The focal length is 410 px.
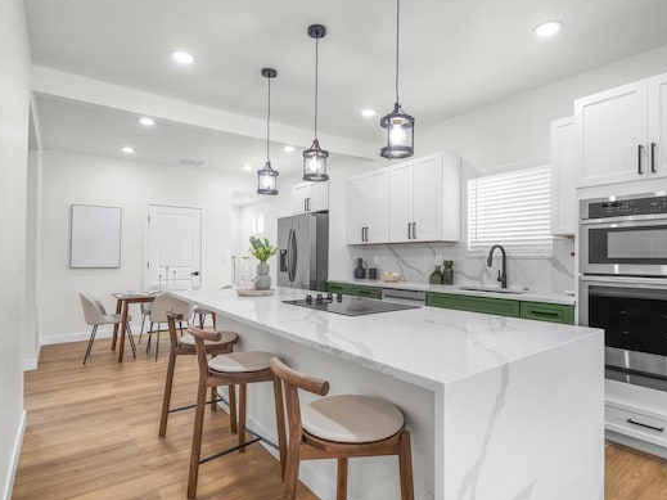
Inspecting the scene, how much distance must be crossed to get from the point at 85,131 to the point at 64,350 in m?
2.78

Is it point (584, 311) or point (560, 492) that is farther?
point (584, 311)

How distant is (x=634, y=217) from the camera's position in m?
2.45

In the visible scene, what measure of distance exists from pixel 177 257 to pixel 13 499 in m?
4.90

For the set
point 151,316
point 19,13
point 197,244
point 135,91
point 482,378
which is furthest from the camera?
point 197,244

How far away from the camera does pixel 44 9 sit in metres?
2.58

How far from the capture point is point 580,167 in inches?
109

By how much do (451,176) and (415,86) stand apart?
1.04 m

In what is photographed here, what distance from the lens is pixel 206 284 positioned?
7.16m

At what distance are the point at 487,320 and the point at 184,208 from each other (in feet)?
19.5

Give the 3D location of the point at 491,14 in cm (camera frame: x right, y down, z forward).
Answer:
(99, -148, 248)

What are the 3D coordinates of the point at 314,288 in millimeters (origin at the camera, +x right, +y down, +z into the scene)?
(-245, 507, 5364)

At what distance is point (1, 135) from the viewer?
1.78 m

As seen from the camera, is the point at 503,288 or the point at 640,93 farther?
the point at 503,288

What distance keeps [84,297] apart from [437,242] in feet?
13.8

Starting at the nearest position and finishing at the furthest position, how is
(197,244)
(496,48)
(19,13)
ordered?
1. (19,13)
2. (496,48)
3. (197,244)

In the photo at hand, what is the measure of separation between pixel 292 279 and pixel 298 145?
190cm

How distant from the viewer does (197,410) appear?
2143 mm

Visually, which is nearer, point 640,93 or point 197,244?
point 640,93

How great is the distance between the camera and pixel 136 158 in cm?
631

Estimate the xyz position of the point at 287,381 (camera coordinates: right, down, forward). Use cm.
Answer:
(-15, 44, 136)

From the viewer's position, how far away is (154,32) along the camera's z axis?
279 centimetres

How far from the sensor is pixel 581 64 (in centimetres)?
309
